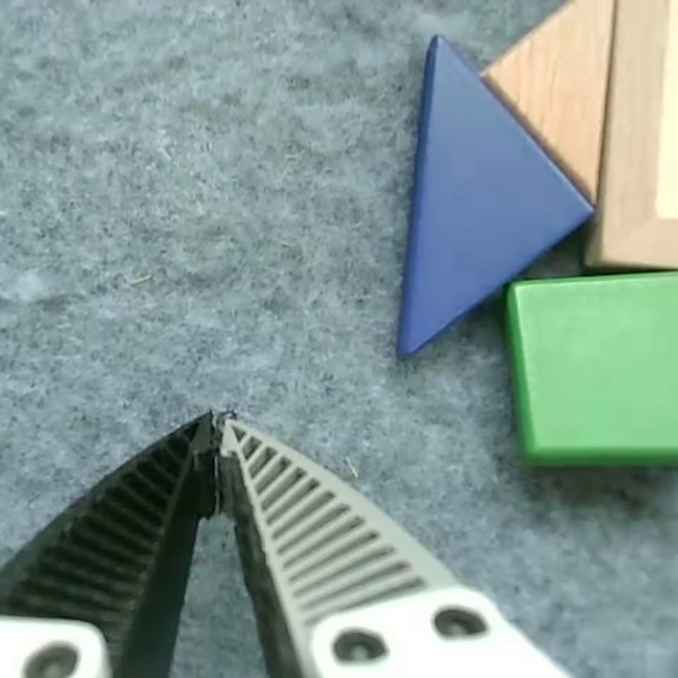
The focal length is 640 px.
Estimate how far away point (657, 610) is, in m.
0.123
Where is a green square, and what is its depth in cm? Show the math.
Pixel: (608, 345)
Endpoints: (603, 277), (609, 462)
Apparent size = √((609 - 603)² + (462 - 277)²) = 185 px
Physical size ≈ 3.3 cm
Depth = focal length × physical size / apparent size = 640 × 3.3 / 185 = 11.4 cm
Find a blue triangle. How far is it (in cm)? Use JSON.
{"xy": [495, 204], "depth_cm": 12.3}
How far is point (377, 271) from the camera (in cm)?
13.3
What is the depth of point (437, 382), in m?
0.130
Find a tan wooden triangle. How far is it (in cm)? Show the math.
Pixel: (551, 78)
Endpoints: (494, 91), (604, 101)
Apparent size = √((604 - 494)² + (101 - 91)²) = 110 px
Physical size ≈ 2.1 cm
Depth = focal length × physical size / apparent size = 640 × 2.1 / 110 = 12.2 cm
